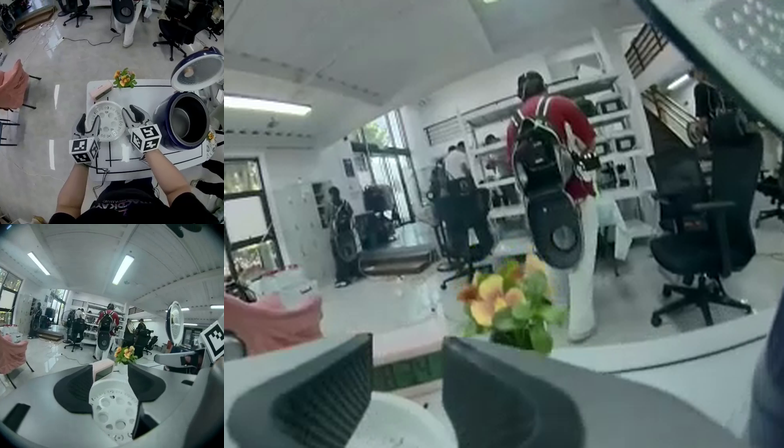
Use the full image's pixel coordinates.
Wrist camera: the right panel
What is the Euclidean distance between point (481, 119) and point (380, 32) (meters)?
1.6

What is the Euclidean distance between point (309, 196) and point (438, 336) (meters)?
4.2

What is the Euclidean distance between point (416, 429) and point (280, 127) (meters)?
4.6

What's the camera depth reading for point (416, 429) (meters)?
0.2

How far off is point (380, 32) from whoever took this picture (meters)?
1.9

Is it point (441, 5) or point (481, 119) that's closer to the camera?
point (441, 5)

